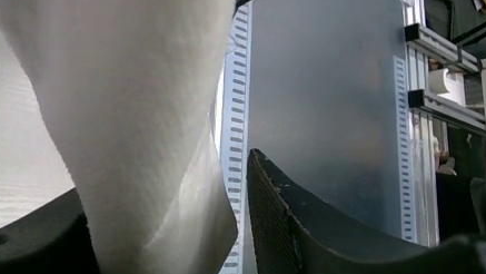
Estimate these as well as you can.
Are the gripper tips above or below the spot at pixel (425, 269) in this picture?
Above.
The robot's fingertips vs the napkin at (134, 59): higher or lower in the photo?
Lower.
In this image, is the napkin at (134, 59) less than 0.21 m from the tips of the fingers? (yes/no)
Yes.
